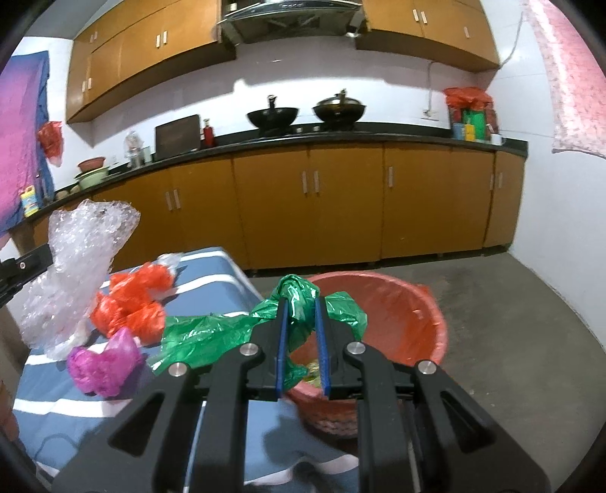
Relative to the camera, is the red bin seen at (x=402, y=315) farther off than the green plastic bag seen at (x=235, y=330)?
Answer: yes
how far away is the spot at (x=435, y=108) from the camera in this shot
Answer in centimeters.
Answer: 136.3 cm
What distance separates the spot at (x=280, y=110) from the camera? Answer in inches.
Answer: 42.8 in
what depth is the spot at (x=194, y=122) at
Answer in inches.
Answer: 56.4 in
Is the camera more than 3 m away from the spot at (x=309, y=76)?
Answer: no
